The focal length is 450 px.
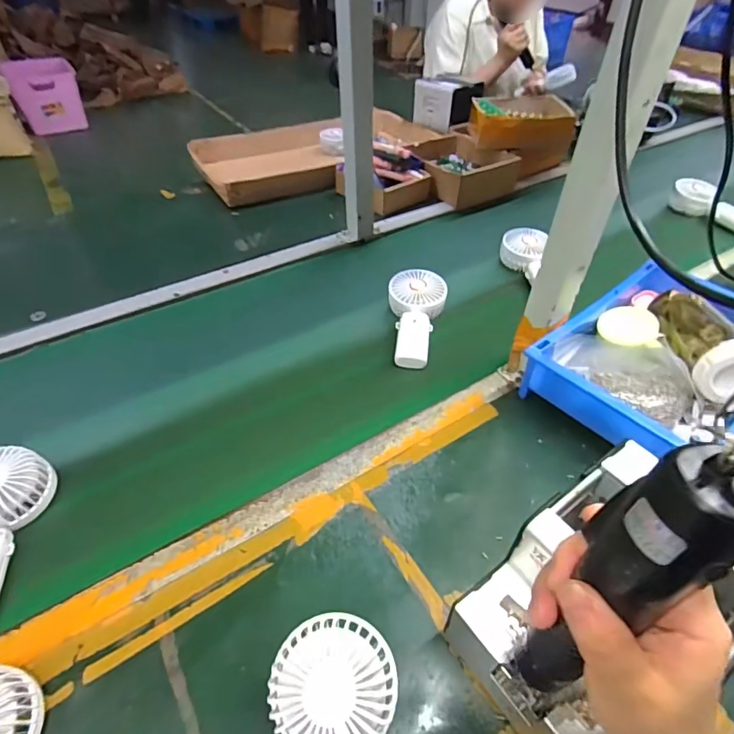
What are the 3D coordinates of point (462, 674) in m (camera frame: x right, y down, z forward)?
(0.079, 0.256, 0.368)

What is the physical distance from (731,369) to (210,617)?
0.553 m

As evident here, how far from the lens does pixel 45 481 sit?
18.97 inches

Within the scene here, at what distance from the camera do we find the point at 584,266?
1.627ft

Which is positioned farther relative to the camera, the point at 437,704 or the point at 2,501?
the point at 2,501

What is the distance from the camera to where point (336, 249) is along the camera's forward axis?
2.856 feet

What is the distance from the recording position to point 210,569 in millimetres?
431

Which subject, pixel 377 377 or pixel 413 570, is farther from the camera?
pixel 377 377

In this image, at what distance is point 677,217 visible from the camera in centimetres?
94.1

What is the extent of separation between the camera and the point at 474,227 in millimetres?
890

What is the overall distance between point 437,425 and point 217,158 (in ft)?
3.013

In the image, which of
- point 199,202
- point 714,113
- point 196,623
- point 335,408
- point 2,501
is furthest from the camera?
point 714,113

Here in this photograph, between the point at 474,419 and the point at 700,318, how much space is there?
28.8cm

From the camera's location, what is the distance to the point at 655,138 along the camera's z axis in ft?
3.800

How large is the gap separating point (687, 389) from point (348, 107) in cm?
61.2

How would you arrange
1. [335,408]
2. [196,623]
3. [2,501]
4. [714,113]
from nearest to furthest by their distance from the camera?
[196,623], [2,501], [335,408], [714,113]

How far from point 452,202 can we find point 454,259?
0.169 meters

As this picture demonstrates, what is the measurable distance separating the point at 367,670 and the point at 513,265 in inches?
26.61

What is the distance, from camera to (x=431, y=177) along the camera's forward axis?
37.98 inches

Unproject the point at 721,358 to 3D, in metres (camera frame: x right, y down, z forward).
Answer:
(0.358, -0.008, 0.459)

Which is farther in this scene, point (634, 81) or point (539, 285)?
point (539, 285)

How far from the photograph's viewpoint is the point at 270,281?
2.609ft

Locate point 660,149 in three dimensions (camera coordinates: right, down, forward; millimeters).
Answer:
(740, -546, 1162)
